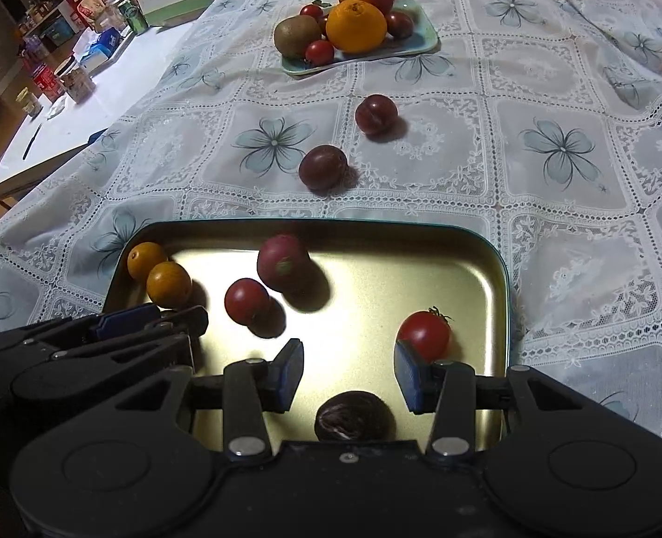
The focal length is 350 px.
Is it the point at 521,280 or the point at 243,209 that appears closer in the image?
the point at 521,280

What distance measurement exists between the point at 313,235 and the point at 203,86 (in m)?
0.267

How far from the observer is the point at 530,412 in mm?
61

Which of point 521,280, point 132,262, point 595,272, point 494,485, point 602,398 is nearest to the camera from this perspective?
point 494,485

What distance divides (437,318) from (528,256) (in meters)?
0.089

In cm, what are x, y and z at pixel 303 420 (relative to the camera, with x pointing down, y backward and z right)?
(10.2, -22.0, -2.0)

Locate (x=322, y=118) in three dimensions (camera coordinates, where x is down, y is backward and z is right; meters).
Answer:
(-0.147, -0.318, -0.010)

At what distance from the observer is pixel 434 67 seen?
12.31 inches

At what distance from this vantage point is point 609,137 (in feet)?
0.778

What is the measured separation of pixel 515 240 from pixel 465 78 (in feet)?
0.614

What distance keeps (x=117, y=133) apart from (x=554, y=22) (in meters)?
0.690

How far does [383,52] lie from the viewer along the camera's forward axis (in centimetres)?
34.3

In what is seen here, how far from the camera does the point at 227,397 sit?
3.03 inches

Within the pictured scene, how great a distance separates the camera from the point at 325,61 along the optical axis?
34.7 centimetres

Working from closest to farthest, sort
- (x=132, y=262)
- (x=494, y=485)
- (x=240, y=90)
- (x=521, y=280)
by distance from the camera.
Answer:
(x=494, y=485)
(x=521, y=280)
(x=132, y=262)
(x=240, y=90)

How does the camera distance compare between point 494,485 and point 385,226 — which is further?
point 385,226

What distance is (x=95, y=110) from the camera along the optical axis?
0.689m

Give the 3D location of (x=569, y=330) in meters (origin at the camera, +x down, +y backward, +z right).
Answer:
(0.038, -0.168, 0.140)

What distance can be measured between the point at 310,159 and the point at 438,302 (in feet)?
0.485

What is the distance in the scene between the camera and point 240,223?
26.0 cm

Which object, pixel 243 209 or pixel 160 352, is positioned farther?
pixel 243 209

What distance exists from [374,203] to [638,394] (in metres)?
0.225

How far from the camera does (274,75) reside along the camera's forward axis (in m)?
0.365
